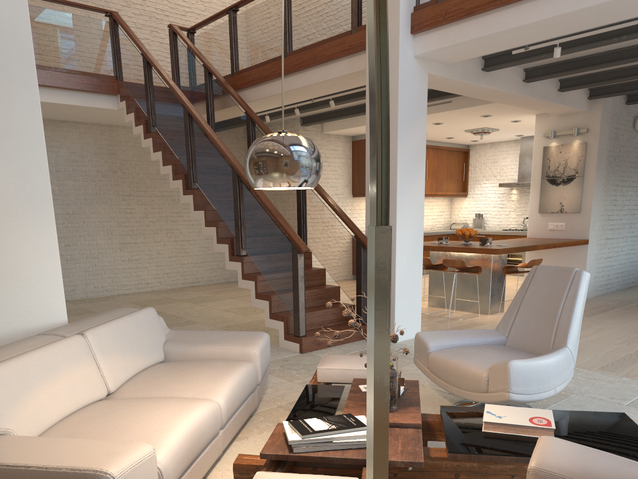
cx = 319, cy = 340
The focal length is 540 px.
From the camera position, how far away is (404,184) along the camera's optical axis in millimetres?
5550

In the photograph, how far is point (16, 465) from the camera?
1.97m

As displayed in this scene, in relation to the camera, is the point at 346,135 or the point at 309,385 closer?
the point at 309,385

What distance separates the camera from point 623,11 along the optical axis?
4.20m

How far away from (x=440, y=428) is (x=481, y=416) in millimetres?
220

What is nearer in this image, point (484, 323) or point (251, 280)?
point (251, 280)

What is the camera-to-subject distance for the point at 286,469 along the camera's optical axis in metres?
2.43

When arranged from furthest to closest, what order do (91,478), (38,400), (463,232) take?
(463,232) → (38,400) → (91,478)

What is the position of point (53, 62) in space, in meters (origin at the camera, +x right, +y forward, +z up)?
(-3.51, 7.18, 3.68)

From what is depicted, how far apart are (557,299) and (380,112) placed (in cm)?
358

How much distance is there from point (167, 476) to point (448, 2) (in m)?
4.80

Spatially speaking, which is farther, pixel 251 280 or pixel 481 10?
pixel 251 280

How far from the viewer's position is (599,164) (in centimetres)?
801

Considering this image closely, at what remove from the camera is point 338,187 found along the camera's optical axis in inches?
419

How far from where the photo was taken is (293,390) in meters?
4.38

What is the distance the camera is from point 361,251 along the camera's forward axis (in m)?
5.88

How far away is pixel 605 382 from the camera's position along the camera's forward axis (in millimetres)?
4438

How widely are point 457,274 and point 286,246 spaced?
122 inches

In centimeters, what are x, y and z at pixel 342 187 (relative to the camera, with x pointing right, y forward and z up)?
(47, 1072, 302)

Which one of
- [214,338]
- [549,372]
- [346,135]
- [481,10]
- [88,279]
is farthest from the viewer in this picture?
[346,135]

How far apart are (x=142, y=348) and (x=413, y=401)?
71.6 inches

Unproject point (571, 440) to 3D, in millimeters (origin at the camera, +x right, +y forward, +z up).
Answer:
(1175, 2526, -464)

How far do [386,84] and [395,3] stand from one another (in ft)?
18.3
